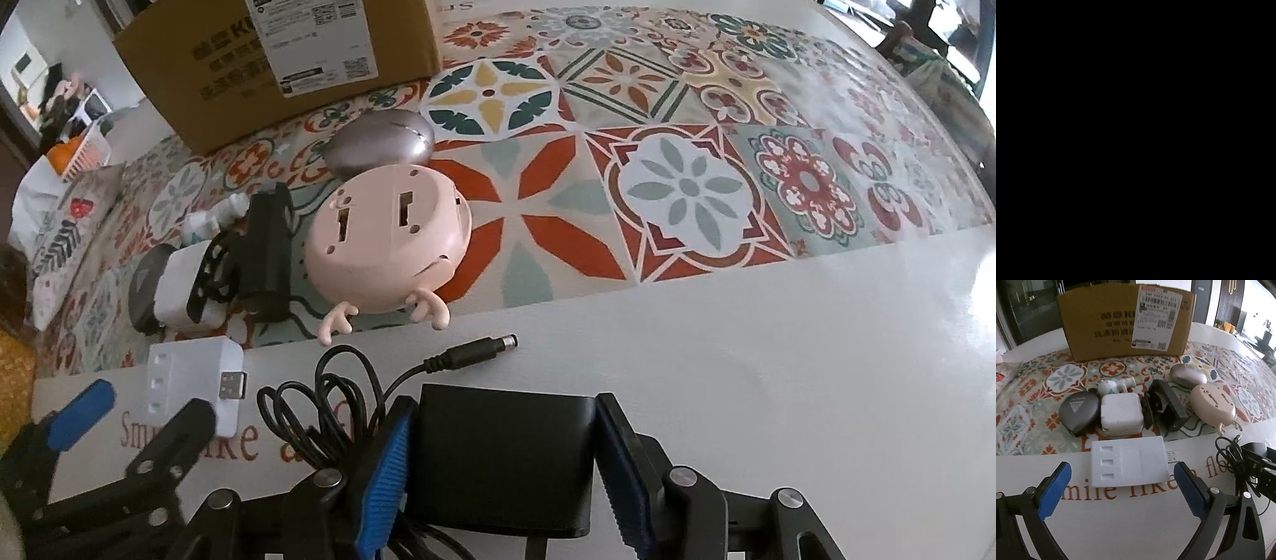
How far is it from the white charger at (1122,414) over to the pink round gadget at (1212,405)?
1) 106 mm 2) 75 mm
1) 106 mm
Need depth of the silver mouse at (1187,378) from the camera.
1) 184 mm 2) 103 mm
1) 184 mm
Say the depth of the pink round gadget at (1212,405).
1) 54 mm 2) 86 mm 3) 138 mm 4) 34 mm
3) 138 mm
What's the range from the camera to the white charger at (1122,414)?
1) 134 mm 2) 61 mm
1) 134 mm
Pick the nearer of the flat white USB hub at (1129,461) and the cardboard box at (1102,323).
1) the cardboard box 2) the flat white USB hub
2) the flat white USB hub
